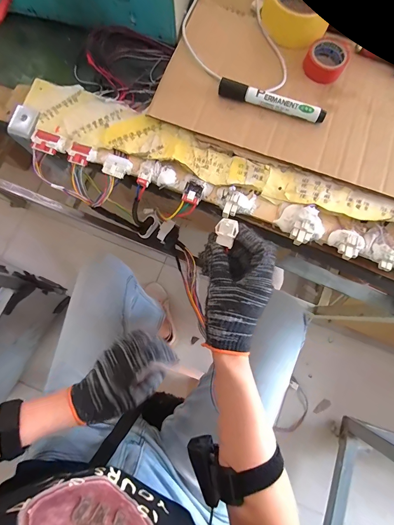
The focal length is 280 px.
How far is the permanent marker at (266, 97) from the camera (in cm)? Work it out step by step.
Opposite edges: (219, 86), (325, 117)
True size across the line of sight ≈ 13.3 cm
Size in pixels = √((325 − 219)² + (117 − 86)²) = 110 px
Depth = focal length × true size / size in pixels = 280 × 13.3 / 110 = 33.9 cm
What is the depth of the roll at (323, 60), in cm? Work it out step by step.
Opposite edges: (336, 39), (315, 82)
True size across the line of sight ≈ 6.0 cm
Size in pixels = √((336 − 315)² + (82 − 39)²) = 48 px
Depth = focal length × true size / size in pixels = 280 × 6.0 / 48 = 35.0 cm
